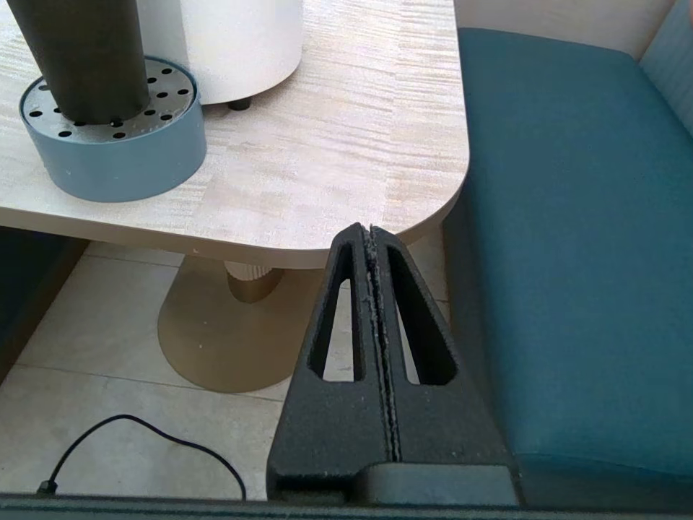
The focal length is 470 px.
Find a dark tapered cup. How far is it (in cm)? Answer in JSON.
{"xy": [79, 58], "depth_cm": 27.8}
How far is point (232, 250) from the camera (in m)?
0.311
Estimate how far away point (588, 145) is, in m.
0.917
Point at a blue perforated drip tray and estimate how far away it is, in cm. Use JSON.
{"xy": [127, 162], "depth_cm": 30.8}
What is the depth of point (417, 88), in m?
0.424
